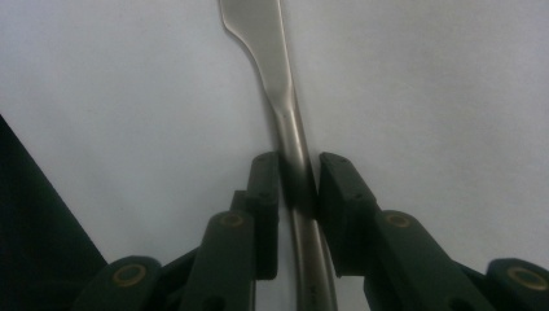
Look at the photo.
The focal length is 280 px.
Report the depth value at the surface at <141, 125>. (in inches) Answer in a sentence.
It's roughly 4.1 in from the lens.
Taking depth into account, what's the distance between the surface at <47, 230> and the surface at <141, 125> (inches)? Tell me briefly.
Roughly 2.2 in in a straight line.
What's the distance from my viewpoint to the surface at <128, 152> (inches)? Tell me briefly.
Somewhere near 4.2 in.
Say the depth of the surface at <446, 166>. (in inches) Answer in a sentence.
The surface at <446, 166> sits about 4.5 in away.
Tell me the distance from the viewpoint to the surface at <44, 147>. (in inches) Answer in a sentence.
The camera is 4.1 in from the surface at <44, 147>.
